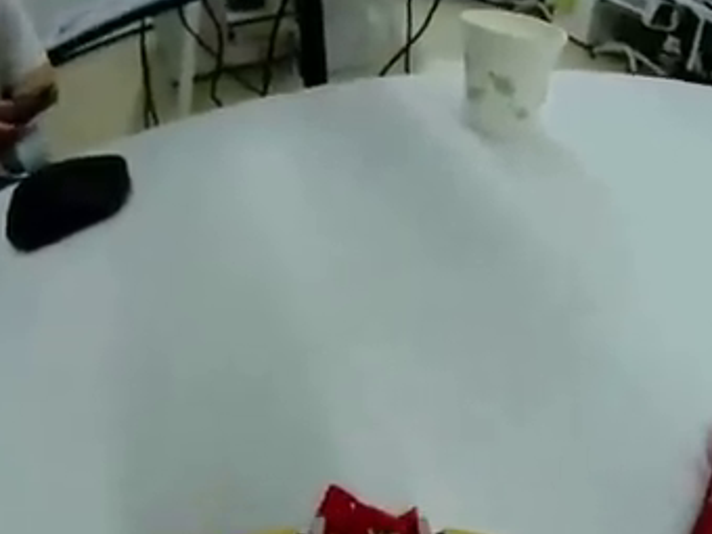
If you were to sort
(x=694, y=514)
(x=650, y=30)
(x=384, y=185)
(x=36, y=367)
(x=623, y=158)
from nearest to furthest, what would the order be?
1. (x=694, y=514)
2. (x=36, y=367)
3. (x=384, y=185)
4. (x=623, y=158)
5. (x=650, y=30)

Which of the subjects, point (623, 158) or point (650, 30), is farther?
point (650, 30)

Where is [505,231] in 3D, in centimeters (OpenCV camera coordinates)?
(8.1, -2.1, 23.3)

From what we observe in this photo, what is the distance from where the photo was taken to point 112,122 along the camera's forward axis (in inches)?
78.76

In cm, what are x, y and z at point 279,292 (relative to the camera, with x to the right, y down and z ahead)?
(-3.6, 1.1, 20.7)

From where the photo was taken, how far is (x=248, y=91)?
7.091 ft

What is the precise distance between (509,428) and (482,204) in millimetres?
137

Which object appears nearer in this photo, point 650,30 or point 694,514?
point 694,514

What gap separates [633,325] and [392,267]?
126 mm

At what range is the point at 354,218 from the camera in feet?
0.793

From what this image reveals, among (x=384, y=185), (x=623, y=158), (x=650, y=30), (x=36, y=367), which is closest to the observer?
(x=36, y=367)

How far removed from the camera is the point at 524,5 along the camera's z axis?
336.1 cm

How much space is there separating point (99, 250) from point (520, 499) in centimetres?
25.5

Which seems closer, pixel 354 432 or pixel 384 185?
pixel 354 432

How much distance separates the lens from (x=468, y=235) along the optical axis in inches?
9.09

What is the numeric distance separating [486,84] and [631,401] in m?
0.221

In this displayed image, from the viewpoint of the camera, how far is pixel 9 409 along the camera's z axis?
6.44 inches

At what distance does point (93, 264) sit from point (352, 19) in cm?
202.3

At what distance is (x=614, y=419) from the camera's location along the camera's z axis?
0.156 meters

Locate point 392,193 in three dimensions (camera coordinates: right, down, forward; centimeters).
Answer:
(2.1, -4.3, 25.6)

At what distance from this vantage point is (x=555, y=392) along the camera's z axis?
16.7 centimetres

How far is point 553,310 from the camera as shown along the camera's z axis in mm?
196

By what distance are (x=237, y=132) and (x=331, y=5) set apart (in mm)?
1838
